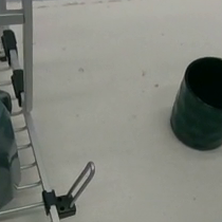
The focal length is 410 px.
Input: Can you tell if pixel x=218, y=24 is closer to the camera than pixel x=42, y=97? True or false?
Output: false
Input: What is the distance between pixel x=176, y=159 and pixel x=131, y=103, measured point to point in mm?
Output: 101 mm
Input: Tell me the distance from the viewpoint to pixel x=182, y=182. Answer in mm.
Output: 490 mm
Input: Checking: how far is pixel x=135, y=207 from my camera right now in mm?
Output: 459 mm
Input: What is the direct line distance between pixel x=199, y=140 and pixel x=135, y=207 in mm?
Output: 120 mm
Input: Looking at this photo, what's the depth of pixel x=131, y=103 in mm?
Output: 561 mm
